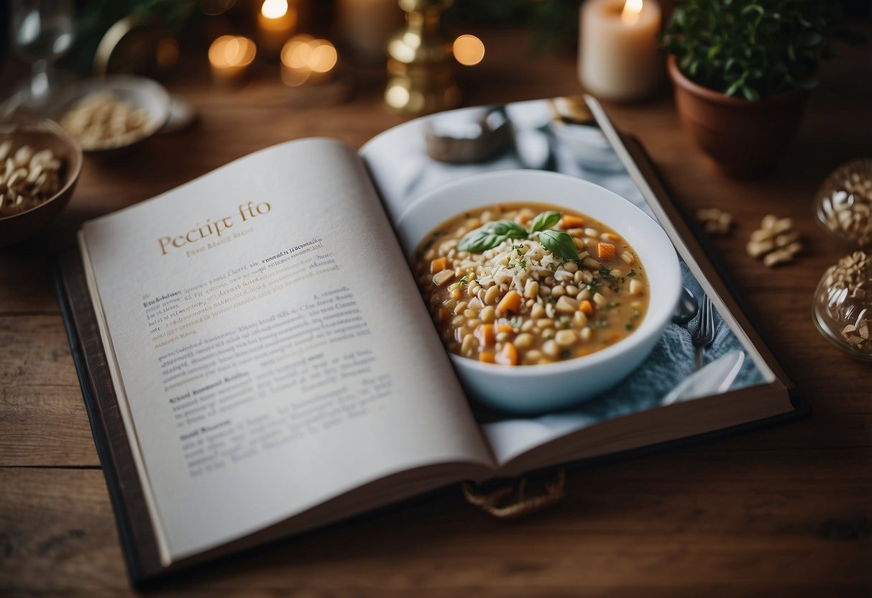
> Tell me the distance from the camera to the open recipe book. I need it in mm. Format: JSON
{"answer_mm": 560}
> Need depth of the terracotta flower pot from the camera. I need it in mm. Format: JSON
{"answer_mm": 671}
